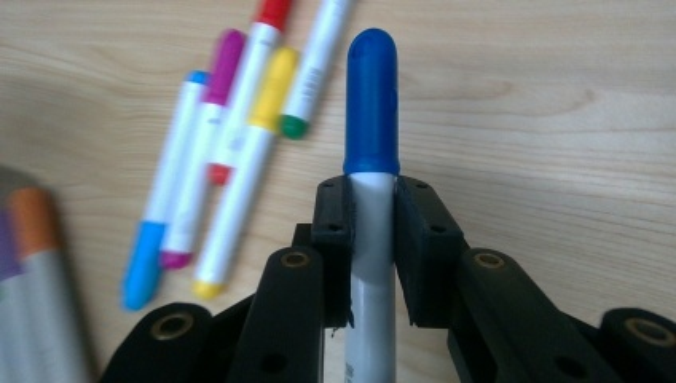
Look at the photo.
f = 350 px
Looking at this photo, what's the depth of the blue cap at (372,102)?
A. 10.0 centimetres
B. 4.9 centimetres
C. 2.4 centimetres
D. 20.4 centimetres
A
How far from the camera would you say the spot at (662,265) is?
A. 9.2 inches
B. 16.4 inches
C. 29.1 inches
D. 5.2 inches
D
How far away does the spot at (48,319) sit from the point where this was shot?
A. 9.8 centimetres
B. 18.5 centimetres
B
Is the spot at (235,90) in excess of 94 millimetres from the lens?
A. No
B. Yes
B
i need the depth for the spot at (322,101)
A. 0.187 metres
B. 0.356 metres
A
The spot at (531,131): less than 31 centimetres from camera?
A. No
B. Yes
B
